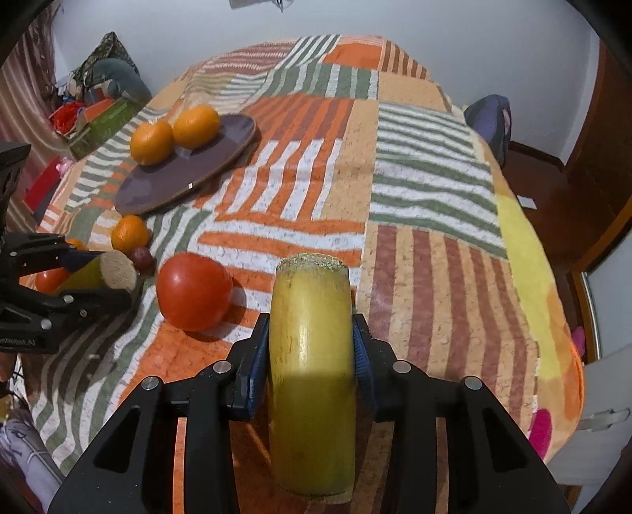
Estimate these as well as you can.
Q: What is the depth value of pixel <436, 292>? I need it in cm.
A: 12.7 centimeters.
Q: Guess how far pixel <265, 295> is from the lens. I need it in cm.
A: 14.3 centimeters.
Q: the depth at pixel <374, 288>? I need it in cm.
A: 13.3 centimeters.
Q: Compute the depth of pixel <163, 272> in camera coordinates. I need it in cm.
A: 11.6 centimeters.
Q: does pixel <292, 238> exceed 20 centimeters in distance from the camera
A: Nope.
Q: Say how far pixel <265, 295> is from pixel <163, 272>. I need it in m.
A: 0.062 meters.
